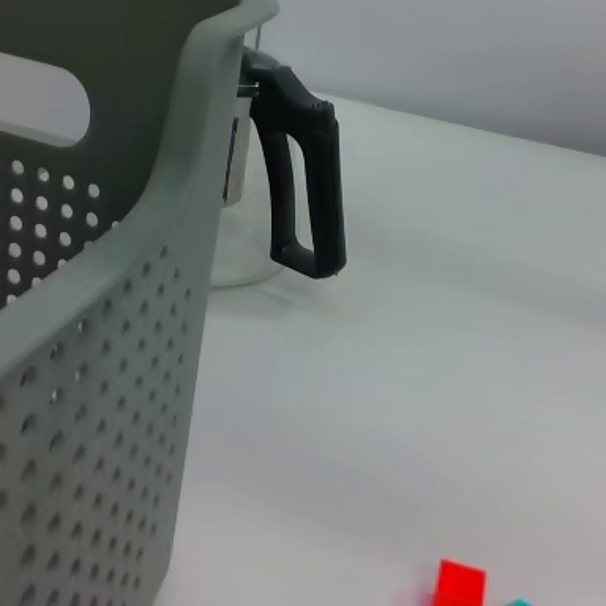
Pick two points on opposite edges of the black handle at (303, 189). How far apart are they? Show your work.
Real span ≈ 10.7 cm
Edges: (285, 67), (317, 276)
Span in pixels = √((317 - 285)² + (276 - 67)²) = 211 px
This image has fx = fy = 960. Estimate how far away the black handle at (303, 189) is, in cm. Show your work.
Depth = focal length · real span / span in pixels = 960 · 10.7 / 211 = 48.7 cm
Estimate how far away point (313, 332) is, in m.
0.48
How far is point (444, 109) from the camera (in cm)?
86.8
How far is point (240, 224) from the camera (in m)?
0.58
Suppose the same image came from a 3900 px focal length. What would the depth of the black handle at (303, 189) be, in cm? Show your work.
Depth = focal length · real span / span in pixels = 3900 · 10.7 / 211 = 197.8 cm
